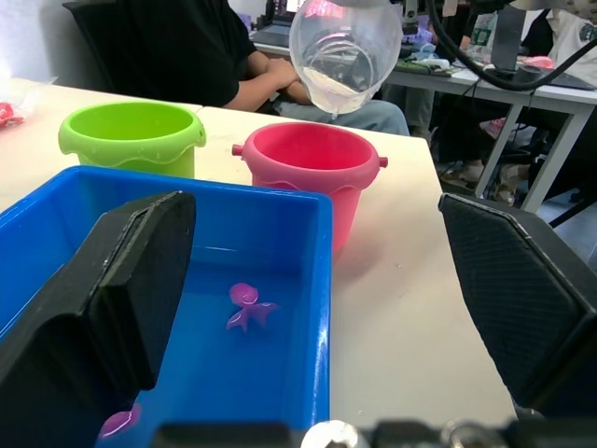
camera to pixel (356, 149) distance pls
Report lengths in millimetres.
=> 346 mm
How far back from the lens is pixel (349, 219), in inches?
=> 12.7 in
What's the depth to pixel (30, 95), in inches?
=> 25.5 in
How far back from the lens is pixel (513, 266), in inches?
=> 2.7 in
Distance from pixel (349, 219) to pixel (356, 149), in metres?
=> 0.070 m
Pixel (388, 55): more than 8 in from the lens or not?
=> yes
